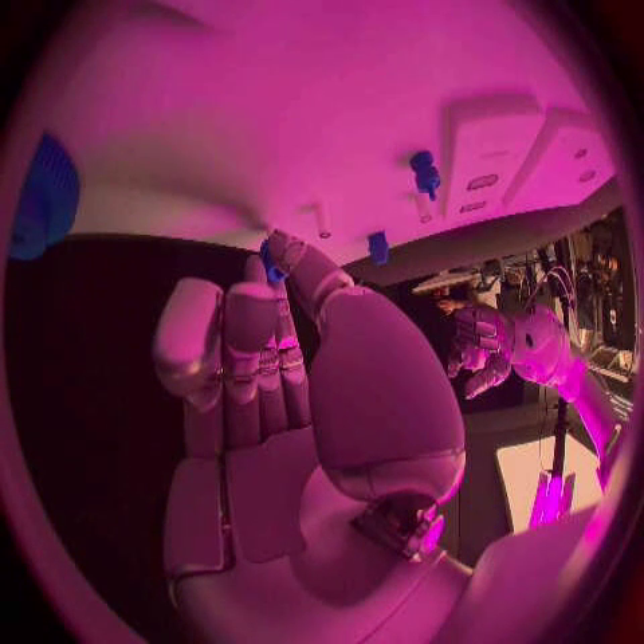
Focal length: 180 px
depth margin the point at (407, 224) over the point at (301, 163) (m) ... 0.08
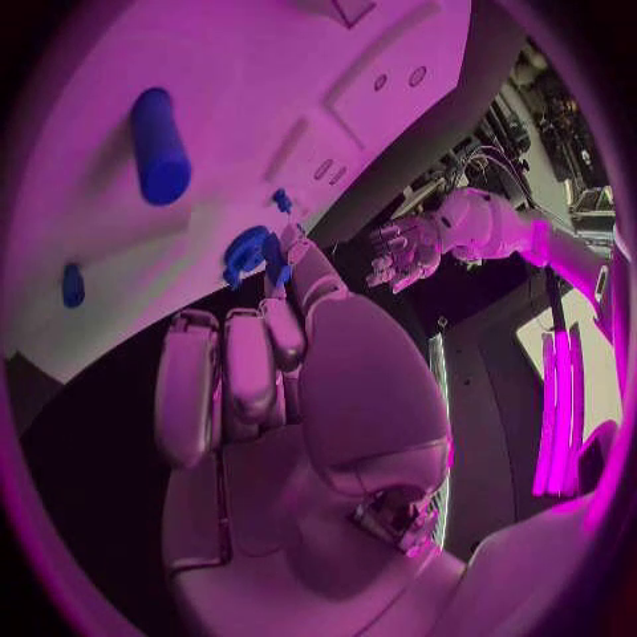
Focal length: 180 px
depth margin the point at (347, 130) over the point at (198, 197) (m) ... 0.03
